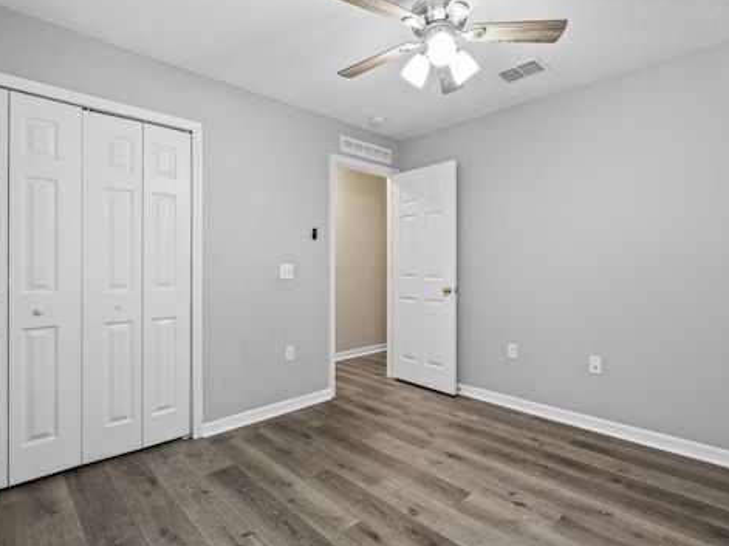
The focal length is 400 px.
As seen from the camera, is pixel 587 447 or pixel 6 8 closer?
pixel 6 8

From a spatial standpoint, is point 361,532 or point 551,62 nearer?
point 361,532

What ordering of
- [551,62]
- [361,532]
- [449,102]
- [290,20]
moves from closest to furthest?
[361,532]
[290,20]
[551,62]
[449,102]

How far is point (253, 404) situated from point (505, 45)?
306 cm

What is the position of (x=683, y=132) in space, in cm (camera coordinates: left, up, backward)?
(-206, 91, -253)

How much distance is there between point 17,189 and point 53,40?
2.89ft

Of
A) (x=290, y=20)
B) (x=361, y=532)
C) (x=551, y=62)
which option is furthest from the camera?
(x=551, y=62)

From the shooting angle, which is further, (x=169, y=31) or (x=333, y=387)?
(x=333, y=387)

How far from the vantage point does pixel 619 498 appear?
6.86 ft

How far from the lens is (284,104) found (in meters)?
3.33

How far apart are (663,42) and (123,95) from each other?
334cm

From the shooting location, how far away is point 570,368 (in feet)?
10.1

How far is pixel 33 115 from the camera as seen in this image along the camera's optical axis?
2.25 meters

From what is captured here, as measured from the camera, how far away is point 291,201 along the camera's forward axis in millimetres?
3393

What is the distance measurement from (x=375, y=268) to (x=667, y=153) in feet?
12.1

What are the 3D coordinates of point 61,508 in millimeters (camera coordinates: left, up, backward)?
(1493, -1159, -2074)

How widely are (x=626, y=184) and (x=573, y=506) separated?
2102 millimetres

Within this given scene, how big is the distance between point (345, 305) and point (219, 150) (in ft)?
9.25

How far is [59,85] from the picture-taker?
2.33 m

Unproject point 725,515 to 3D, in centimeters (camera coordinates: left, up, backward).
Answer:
(-174, -117, -194)

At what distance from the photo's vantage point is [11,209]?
2191mm

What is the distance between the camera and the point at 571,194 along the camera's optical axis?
3057 millimetres

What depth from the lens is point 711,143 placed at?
2432 mm
